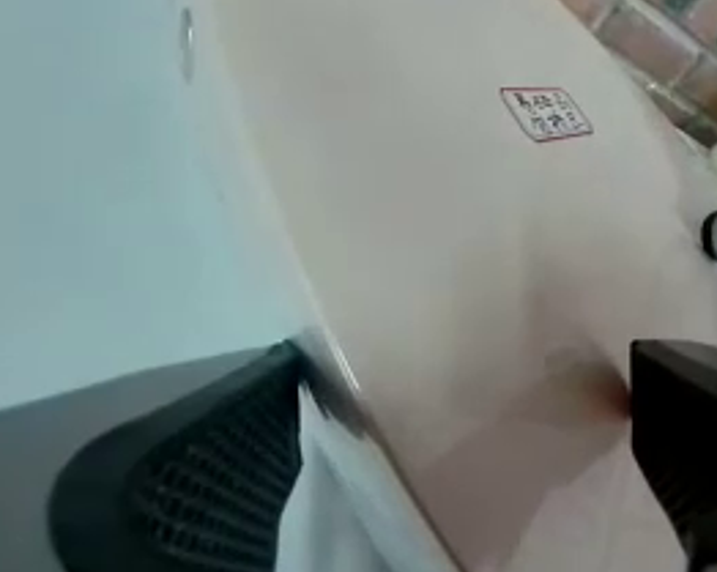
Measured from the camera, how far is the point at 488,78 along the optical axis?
0.110 metres

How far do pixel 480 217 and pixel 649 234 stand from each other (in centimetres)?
6.1

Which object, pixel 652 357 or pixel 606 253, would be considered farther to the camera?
pixel 606 253

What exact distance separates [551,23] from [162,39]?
18.3cm

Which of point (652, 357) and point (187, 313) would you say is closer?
point (652, 357)

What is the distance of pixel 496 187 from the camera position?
10.0cm

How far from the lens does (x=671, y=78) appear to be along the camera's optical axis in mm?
300

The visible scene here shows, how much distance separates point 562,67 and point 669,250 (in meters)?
0.077

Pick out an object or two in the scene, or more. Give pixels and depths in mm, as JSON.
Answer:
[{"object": "folder", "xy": [485, 307], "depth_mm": 90}]

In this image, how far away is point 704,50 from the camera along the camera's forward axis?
10.30 inches

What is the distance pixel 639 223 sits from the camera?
0.108 meters

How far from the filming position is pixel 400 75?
10.2 cm

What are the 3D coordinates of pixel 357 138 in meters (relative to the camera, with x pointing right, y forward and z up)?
(-0.001, 0.096, 0.035)

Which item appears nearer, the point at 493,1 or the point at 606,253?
the point at 606,253

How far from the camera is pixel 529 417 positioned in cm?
8.3

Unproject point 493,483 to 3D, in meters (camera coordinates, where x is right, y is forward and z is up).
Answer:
(0.024, 0.077, -0.038)

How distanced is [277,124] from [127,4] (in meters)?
0.164

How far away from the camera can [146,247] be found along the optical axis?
14.1 centimetres
